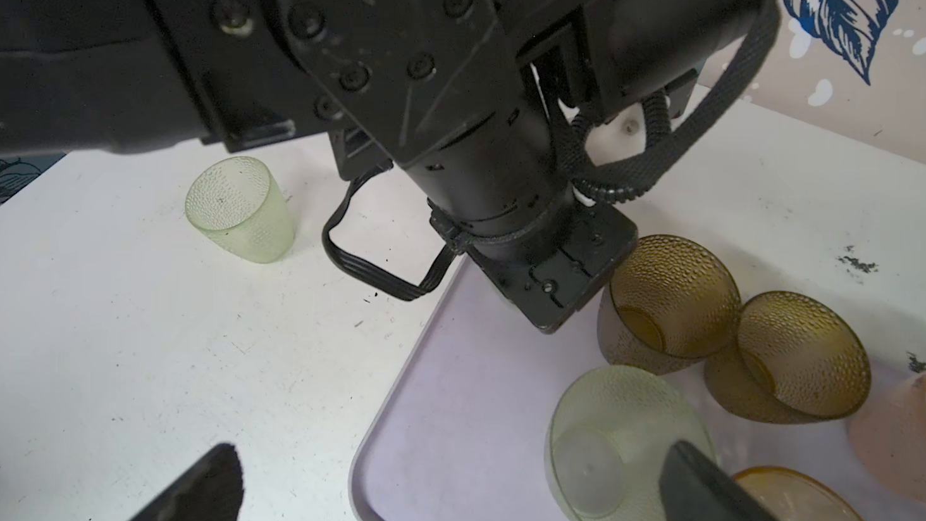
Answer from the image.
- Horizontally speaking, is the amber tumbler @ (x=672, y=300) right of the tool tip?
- Yes.
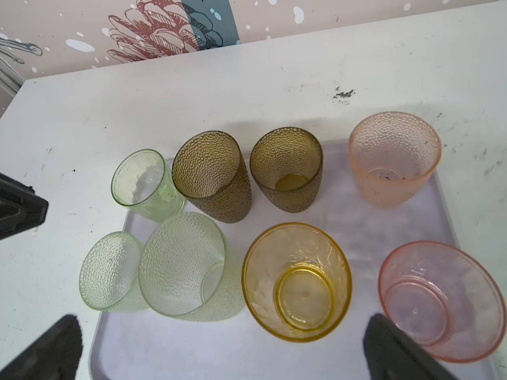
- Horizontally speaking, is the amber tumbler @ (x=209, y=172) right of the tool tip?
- No.
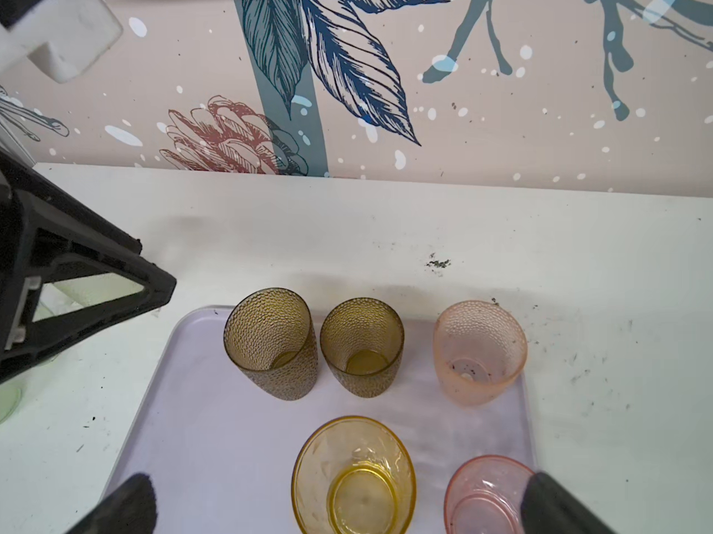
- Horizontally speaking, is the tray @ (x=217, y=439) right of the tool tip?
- No.
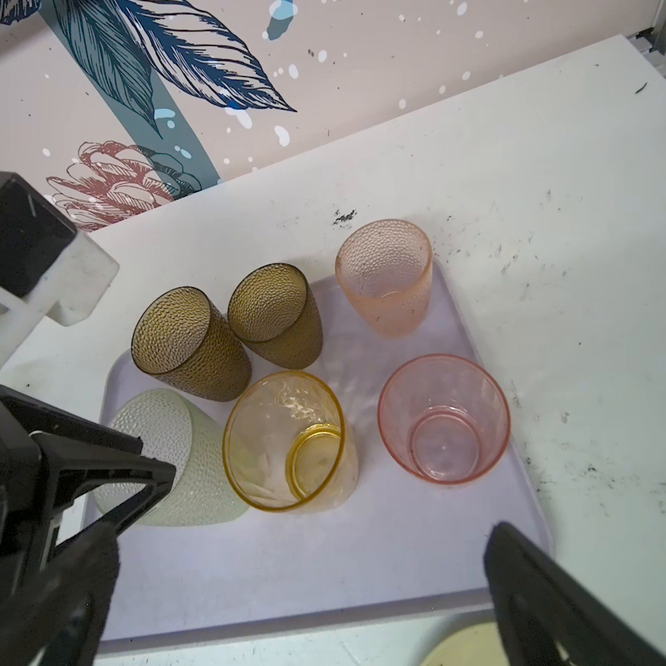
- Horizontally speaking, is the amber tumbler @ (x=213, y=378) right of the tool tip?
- No.
